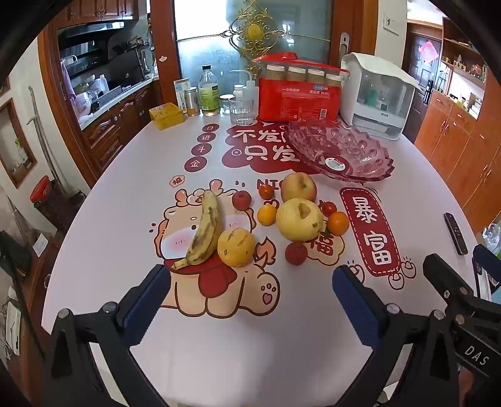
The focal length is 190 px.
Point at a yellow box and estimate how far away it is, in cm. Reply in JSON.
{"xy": [167, 115], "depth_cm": 57.8}
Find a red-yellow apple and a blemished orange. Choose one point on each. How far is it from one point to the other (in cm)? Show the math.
Red-yellow apple: pixel (298, 184), depth: about 31.2 cm
Blemished orange: pixel (338, 222), depth: about 29.2 cm
Difference in the image plane: about 9.0 cm
Depth difference = 31.2 - 29.2 = 2.0 cm
Total distance = sqrt(difference in the image plane^2 + depth difference^2) = sqrt(9.0^2 + 2.0^2) = 9.2 cm
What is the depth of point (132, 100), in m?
1.35
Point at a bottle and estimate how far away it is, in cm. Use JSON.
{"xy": [207, 84], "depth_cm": 56.3}
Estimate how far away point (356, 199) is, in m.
0.37
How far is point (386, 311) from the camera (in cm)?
6.0
